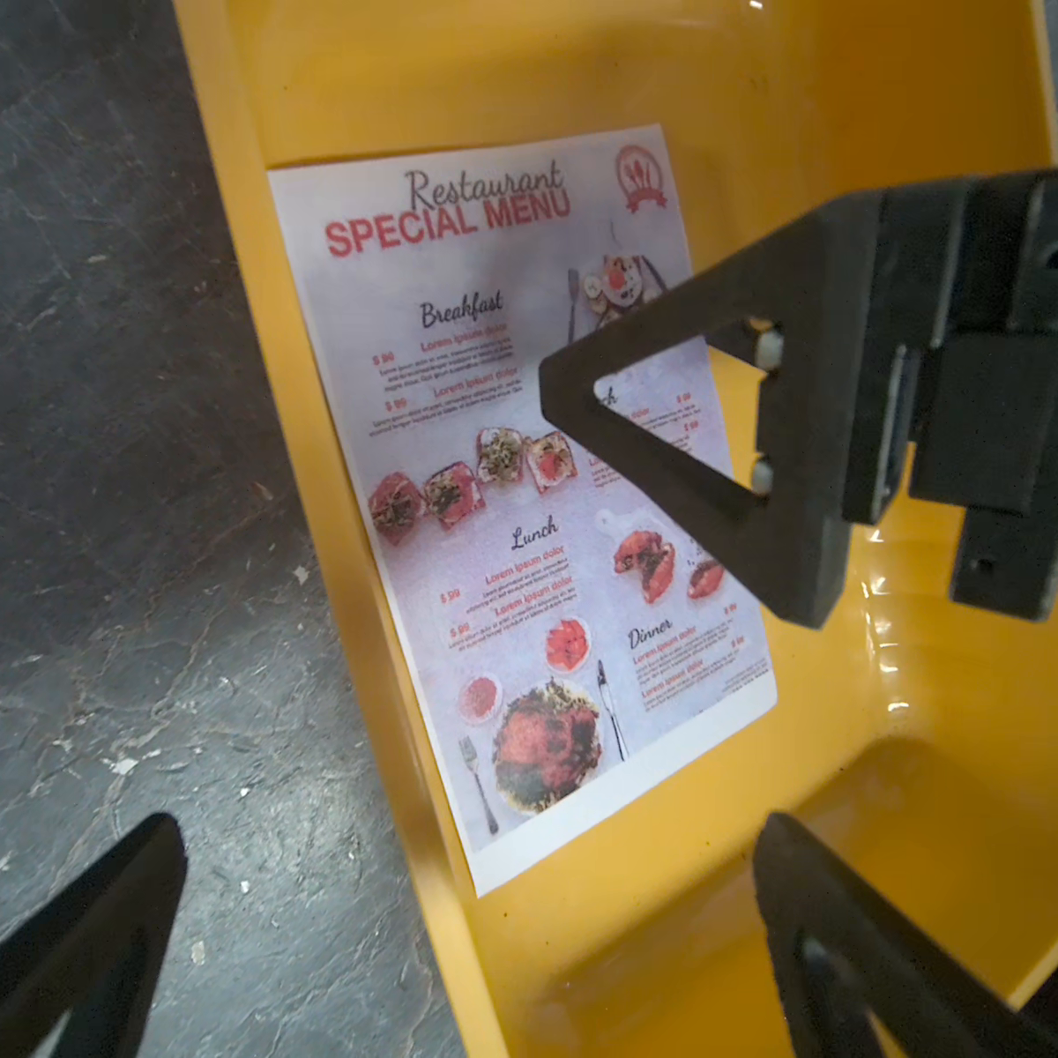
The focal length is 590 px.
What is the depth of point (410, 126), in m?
0.176
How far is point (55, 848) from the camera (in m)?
0.151
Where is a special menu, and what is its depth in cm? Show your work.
Position in the image: (581, 633)
Endpoints: (465, 150), (627, 802)
Span in pixels = √((627 - 465)² + (802 - 150)²) = 672 px
Real span ≈ 21.4 cm
Distance = focal length × real span / span in pixels = 590 × 21.4 / 672 = 18.8 cm
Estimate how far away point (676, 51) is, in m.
0.212
